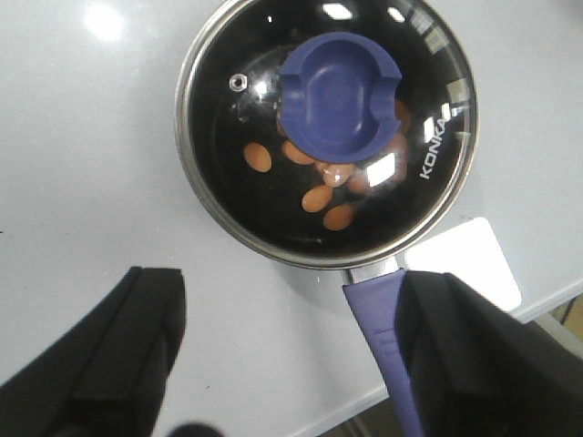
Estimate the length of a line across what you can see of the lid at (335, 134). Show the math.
Physical size ≈ 17.4 cm
Edges: (177, 134), (475, 134)
Apparent size = 475 − 177 = 298 px
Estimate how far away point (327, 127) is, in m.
0.213
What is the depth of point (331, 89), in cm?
21.6
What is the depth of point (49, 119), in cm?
33.7
